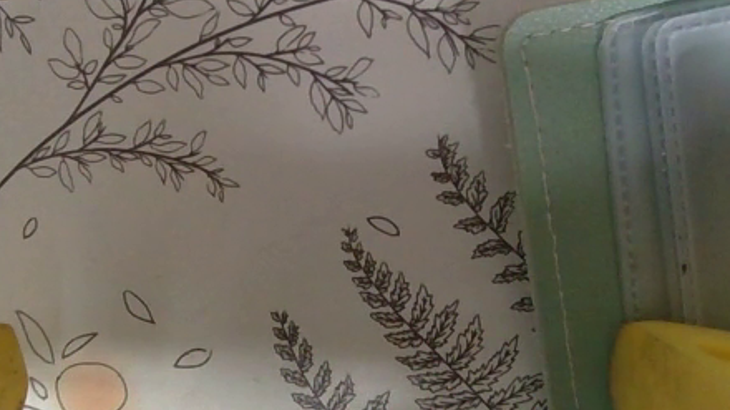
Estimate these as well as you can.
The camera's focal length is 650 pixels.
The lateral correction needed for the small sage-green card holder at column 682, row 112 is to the right.
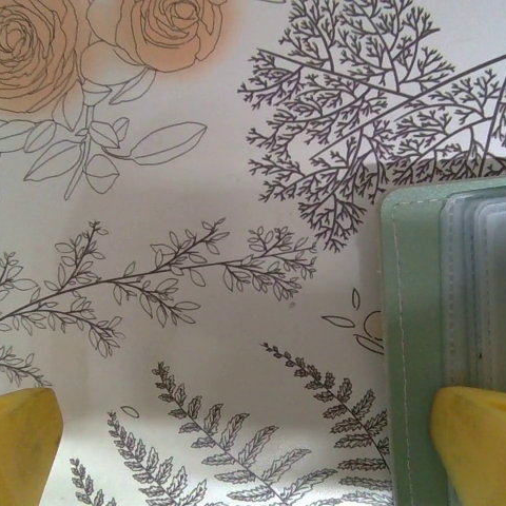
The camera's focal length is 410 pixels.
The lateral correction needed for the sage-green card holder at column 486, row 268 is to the right.
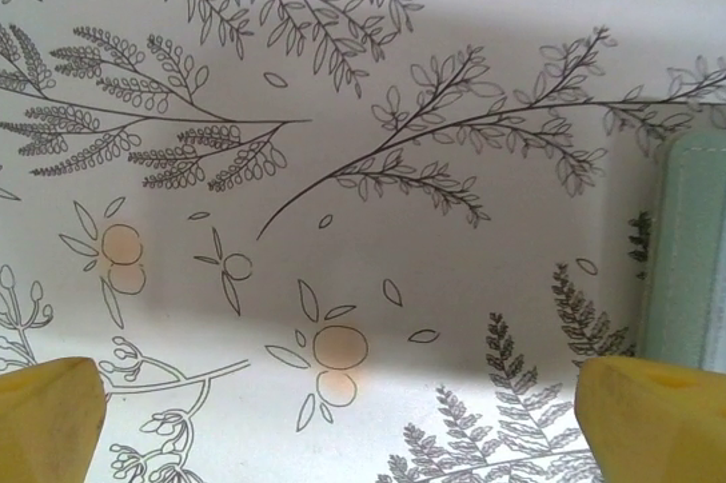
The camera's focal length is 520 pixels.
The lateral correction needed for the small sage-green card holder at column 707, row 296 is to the right.
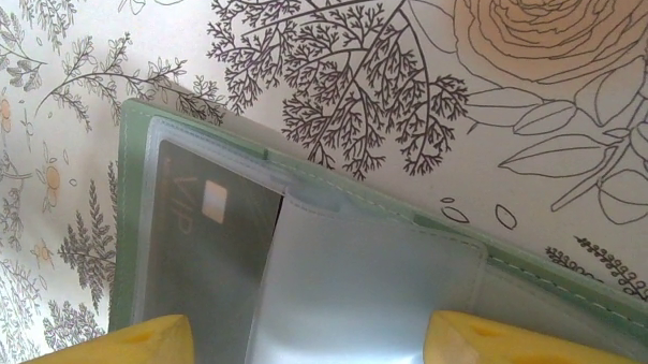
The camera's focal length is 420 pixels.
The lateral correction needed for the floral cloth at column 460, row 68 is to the right.
